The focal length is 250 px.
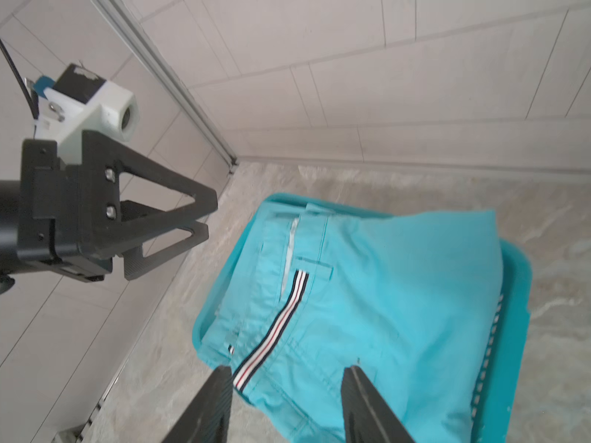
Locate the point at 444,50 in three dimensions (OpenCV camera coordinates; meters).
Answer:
(0.179, -0.192, 0.307)

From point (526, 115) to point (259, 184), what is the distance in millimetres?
494

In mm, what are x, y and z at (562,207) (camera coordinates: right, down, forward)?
(360, -18, 344)

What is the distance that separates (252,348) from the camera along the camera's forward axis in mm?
284

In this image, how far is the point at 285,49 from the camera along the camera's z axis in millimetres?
392

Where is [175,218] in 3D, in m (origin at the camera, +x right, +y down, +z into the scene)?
(-0.079, -0.002, 0.160)

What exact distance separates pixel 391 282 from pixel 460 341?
0.221ft

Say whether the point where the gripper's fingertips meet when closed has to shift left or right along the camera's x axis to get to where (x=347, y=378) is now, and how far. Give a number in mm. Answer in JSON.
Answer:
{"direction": "right", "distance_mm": 20}

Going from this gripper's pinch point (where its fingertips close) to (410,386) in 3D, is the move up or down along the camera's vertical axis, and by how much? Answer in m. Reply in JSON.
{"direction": "down", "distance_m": 0.082}

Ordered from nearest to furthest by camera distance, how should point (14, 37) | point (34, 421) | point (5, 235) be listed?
point (5, 235) → point (14, 37) → point (34, 421)

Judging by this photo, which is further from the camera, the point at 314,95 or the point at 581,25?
the point at 314,95

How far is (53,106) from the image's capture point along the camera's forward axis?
166 millimetres

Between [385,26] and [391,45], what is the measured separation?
2.4 cm

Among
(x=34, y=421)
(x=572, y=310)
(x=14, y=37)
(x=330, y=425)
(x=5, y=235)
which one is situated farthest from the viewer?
(x=34, y=421)

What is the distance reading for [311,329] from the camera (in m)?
0.27

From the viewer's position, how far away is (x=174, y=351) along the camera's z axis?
494mm

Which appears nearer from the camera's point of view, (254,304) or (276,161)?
(254,304)

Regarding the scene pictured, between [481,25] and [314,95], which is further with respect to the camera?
[314,95]

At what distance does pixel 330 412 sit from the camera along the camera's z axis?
0.24m

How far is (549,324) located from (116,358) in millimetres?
789

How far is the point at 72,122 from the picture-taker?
0.16m

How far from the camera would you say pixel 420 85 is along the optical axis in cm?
35.1

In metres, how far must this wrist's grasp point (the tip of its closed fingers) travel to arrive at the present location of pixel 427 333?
0.18

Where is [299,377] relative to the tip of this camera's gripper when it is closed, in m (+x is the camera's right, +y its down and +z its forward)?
(0.006, 0.100, 0.163)

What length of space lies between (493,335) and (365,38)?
0.35m

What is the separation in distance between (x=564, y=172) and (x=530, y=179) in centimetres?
3.6

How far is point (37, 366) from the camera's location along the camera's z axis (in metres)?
0.47
